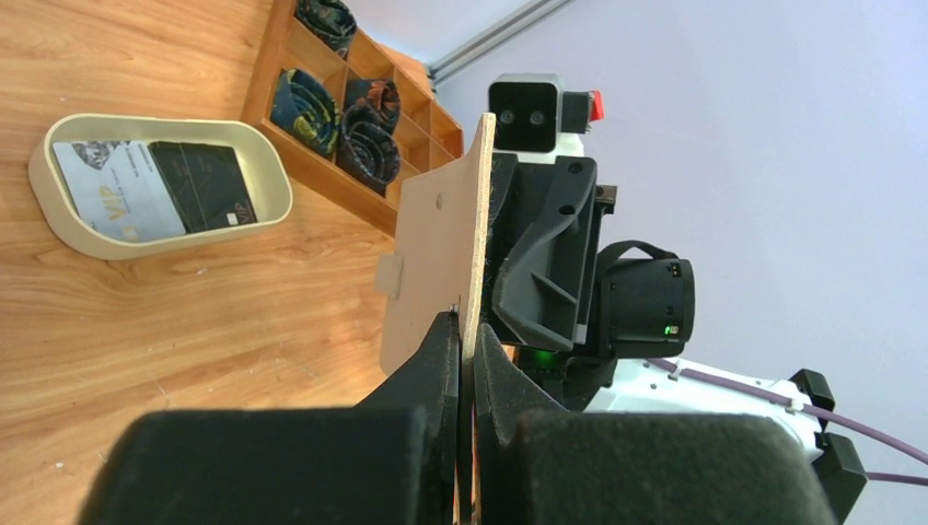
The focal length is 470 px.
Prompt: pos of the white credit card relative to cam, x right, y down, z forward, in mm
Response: (-275, -55, 365)

